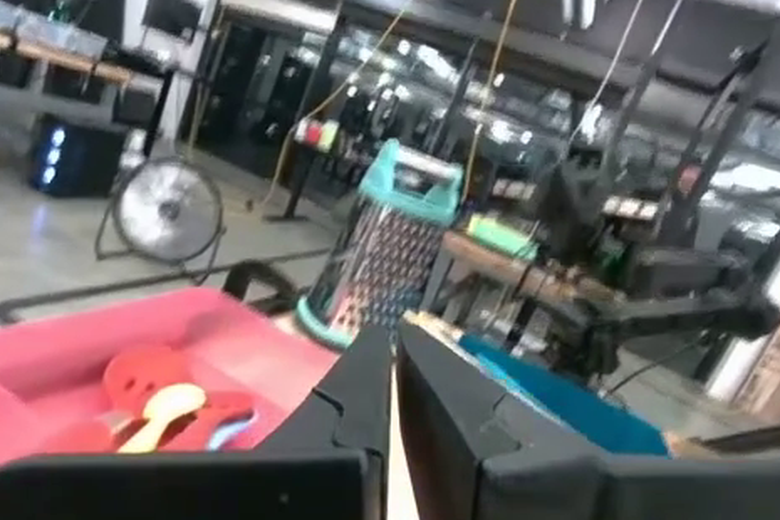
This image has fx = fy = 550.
How long is the grater, in centimetres?
26.0
What's the grater's width, in centimetres?
12.1
What is the depth value of the grater, in centimetres?
66.3
